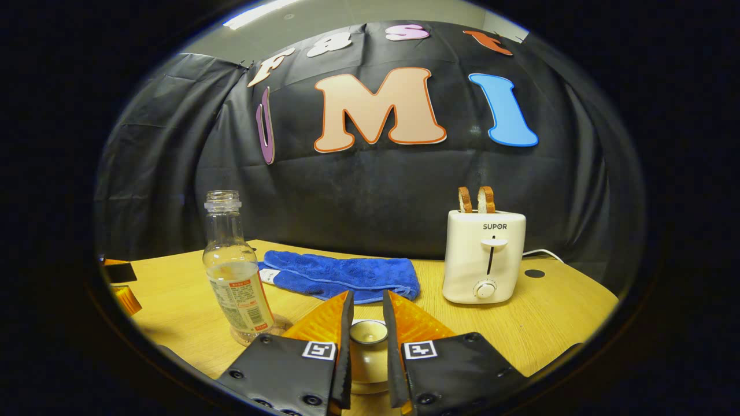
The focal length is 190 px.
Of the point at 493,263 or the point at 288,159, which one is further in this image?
the point at 288,159

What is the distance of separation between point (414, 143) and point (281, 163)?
448 mm

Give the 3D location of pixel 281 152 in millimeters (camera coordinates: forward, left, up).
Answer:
(563, 310, 242)

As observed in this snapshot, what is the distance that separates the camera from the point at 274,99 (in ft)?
1.829

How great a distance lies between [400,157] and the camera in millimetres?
454

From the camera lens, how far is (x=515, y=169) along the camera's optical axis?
0.358 meters

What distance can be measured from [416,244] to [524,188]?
0.356m

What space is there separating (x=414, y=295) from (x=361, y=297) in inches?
3.62

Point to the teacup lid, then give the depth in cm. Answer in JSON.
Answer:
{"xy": [368, 333], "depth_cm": 9.8}

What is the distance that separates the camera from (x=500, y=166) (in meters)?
0.375

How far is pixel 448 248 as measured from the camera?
28.1 cm

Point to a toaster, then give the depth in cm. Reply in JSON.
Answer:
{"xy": [485, 257], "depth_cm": 22.1}

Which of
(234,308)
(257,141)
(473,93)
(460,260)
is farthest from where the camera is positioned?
(257,141)

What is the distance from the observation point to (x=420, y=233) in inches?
19.10

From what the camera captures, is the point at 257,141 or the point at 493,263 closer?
the point at 493,263

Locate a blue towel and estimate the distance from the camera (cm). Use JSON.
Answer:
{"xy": [347, 276], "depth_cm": 34.3}

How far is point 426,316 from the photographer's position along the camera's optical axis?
0.311 feet

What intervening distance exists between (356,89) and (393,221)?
46.9cm

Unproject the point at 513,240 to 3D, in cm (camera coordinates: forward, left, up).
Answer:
(20.2, -20.4, -4.5)

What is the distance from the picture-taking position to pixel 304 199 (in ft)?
1.891
